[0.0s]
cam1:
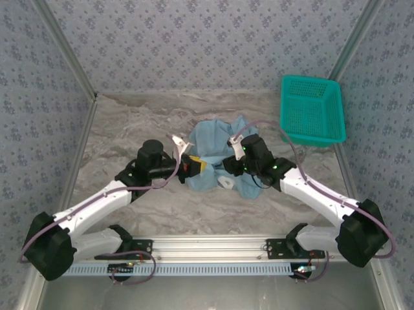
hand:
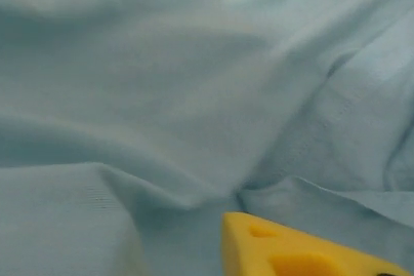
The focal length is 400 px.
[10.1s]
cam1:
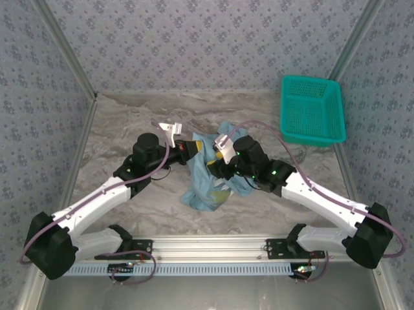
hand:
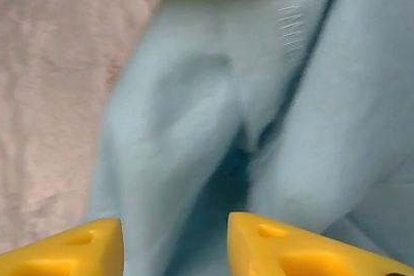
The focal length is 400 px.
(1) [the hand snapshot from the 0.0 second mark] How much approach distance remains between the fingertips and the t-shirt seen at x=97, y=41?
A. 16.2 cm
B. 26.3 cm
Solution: A.
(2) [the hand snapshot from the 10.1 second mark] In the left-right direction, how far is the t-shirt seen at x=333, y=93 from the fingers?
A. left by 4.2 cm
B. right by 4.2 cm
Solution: B.
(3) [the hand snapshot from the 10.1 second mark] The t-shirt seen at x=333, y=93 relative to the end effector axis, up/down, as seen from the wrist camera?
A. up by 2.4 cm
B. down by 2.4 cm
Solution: A.
